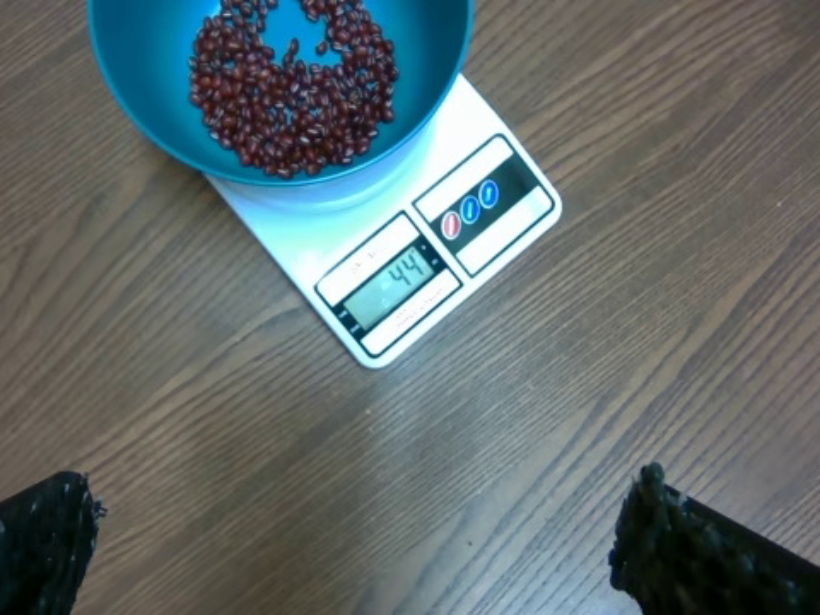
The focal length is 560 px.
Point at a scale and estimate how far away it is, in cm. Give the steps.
Pixel: (392, 238)
Opposite edges: (291, 277), (493, 111)
Apparent span = sqrt((493 - 291)^2 + (277 - 111)^2) = 261 px
True span ≈ 15.1 cm
Depth = focal length * true span / apparent span = 560 * 15.1 / 261 = 32.4 cm
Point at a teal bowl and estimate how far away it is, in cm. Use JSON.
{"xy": [142, 28], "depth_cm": 26.7}
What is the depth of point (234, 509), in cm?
32.1
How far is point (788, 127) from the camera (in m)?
0.350
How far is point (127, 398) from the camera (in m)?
0.323
